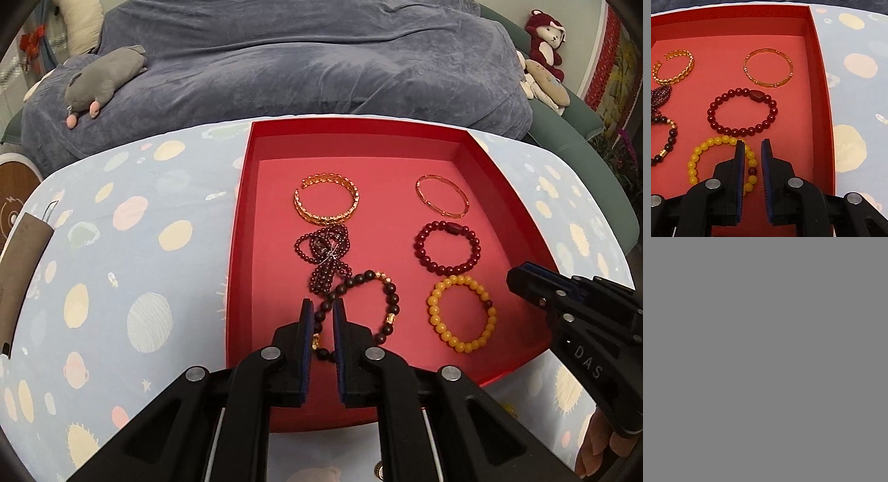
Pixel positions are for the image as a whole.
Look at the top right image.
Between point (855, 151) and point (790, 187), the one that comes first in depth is point (790, 187).
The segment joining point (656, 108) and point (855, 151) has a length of 214 mm.
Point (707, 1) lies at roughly 623 mm from the camera.
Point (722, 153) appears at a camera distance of 168 mm.
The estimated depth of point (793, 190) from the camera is 74 mm.
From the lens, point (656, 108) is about 189 mm away.
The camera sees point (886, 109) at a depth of 189 mm.
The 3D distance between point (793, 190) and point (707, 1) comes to 773 mm.
